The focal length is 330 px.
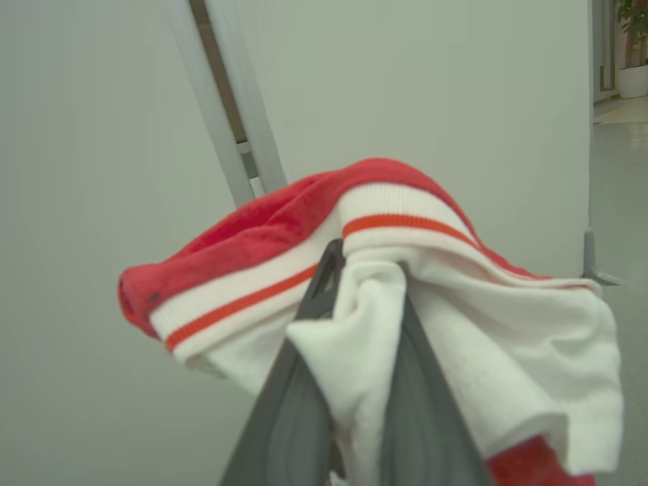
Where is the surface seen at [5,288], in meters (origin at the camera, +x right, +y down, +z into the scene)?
(-0.383, 0.055, 0.405)

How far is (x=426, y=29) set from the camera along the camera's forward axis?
0.581 metres

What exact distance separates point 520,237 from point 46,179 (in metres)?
0.969

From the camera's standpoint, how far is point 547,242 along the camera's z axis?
91.6cm

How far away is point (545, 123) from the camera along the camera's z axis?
799 mm

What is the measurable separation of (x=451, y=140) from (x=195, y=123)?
0.492m

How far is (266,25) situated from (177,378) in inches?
21.41

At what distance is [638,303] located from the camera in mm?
518

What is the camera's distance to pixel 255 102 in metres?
0.482

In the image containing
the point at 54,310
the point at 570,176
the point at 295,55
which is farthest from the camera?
the point at 570,176

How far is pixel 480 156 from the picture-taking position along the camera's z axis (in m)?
0.712

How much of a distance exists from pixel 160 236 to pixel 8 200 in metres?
0.167

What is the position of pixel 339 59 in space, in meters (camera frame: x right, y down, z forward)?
(0.025, -0.297, 0.522)

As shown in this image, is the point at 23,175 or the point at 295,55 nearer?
the point at 23,175

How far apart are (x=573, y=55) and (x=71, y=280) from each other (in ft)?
3.871

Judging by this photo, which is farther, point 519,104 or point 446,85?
point 519,104

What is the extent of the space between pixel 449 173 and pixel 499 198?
0.190 metres

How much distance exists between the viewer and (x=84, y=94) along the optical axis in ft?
1.305

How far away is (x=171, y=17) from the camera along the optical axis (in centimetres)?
41.7

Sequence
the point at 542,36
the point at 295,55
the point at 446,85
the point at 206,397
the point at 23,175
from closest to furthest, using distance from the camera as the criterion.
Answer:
the point at 23,175 < the point at 295,55 < the point at 206,397 < the point at 446,85 < the point at 542,36

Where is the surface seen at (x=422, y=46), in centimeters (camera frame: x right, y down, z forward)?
(18.3, -36.6, 58.5)

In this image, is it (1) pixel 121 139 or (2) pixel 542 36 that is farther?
(2) pixel 542 36

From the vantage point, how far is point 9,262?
1.318 ft
